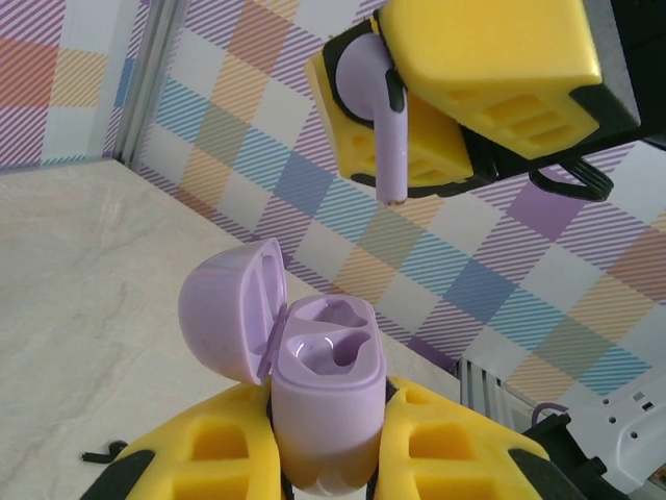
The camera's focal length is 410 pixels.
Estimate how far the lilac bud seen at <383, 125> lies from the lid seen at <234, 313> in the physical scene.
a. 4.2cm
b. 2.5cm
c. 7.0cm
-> a. 4.2cm
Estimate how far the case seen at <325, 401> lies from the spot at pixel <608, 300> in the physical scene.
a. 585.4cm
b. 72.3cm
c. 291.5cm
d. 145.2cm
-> b. 72.3cm
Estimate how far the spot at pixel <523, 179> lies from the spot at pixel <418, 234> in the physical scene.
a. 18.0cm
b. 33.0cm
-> a. 18.0cm
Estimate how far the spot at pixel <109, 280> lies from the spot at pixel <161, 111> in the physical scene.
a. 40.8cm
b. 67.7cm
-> a. 40.8cm
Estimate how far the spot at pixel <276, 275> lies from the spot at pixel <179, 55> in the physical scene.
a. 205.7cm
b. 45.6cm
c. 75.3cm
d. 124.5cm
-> c. 75.3cm
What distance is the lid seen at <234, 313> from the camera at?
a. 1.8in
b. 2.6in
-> b. 2.6in
